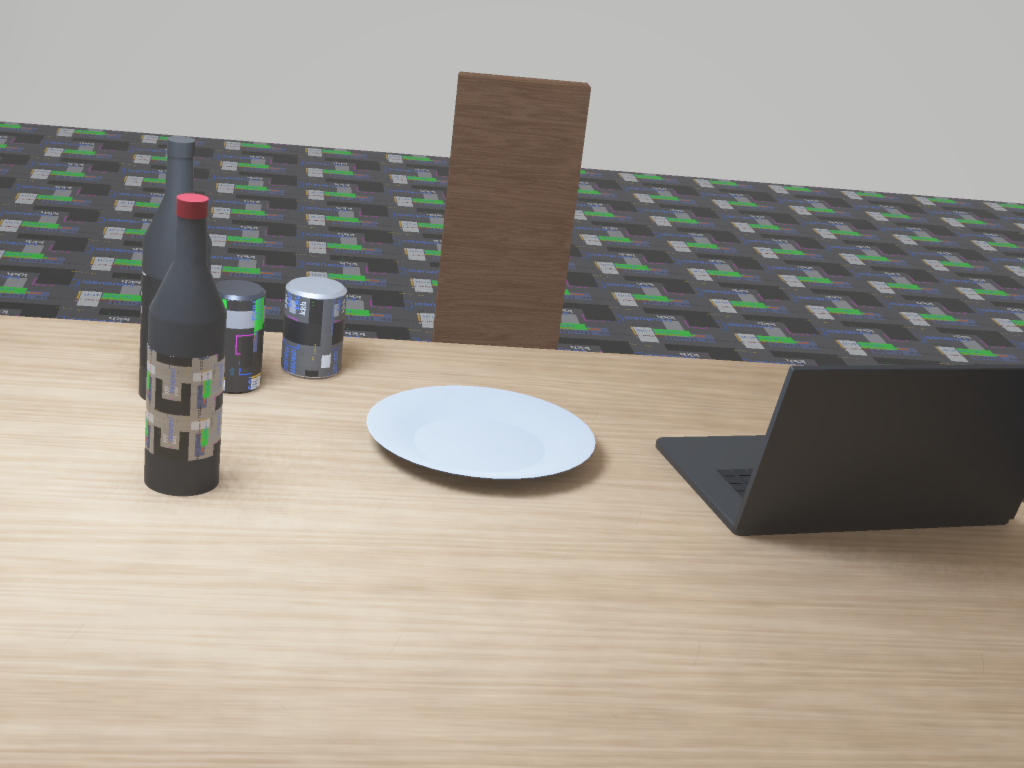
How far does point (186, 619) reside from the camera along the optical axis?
1385 mm

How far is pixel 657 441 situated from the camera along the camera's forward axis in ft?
6.065

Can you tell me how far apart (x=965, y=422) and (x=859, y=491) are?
0.425 feet

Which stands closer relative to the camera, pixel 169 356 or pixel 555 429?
pixel 169 356

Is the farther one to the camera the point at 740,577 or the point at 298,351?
the point at 298,351

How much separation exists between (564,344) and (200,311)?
299.2cm

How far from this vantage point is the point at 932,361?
472.0 cm

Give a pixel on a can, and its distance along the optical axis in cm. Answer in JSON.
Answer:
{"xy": [313, 327], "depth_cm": 190.7}

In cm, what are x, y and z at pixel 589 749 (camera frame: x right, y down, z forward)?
(6.2, 29.2, 126.9)

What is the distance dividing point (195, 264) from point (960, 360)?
11.865 feet

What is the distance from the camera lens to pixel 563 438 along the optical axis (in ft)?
5.980

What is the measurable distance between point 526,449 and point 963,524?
48.9cm

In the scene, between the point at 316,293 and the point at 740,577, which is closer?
the point at 740,577

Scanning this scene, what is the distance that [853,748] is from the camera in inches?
51.70

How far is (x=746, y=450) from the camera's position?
1849mm

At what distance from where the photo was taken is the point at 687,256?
5.475 m

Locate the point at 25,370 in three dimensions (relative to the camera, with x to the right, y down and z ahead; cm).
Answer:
(-57.1, -1.6, 186.3)

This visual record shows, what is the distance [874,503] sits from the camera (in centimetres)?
168.5
